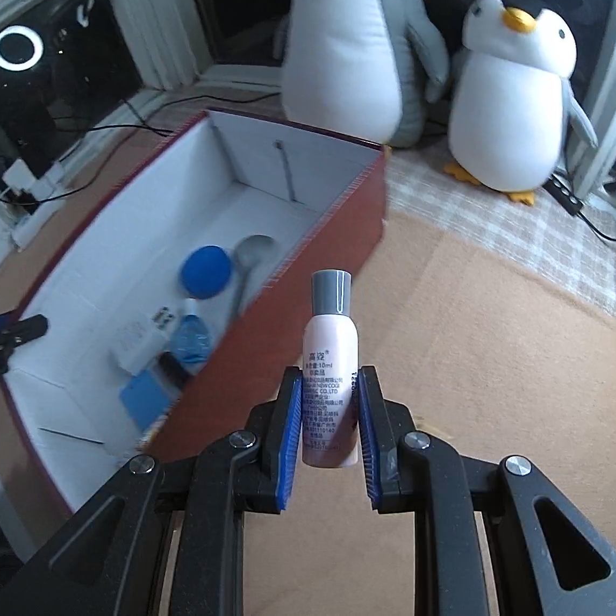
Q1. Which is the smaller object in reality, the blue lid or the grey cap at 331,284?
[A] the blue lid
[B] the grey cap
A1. [B] the grey cap

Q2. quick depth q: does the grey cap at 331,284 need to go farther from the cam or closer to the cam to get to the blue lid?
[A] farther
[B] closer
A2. [A] farther

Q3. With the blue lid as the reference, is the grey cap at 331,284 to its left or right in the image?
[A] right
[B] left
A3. [A] right

